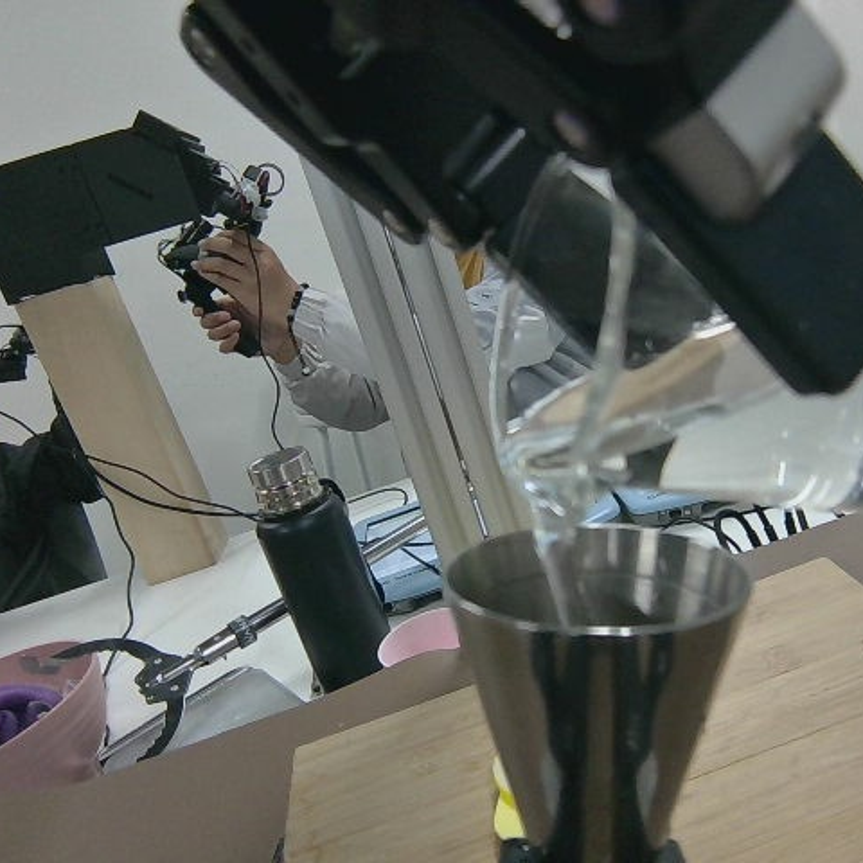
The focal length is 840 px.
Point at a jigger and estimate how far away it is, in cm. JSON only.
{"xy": [594, 700], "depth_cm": 11.1}
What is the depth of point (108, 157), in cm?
96.7
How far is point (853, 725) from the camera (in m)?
0.370
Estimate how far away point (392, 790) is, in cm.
41.5
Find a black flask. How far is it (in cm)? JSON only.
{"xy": [306, 538], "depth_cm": 64.1}
